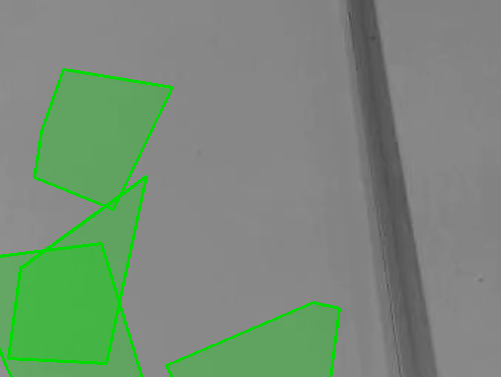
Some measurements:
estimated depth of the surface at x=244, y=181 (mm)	517
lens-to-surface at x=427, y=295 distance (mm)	456
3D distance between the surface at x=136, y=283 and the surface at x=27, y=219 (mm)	79
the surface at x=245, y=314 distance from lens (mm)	454
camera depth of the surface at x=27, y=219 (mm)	503
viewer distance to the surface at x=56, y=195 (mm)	514
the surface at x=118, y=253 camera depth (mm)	484
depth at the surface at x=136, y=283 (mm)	470
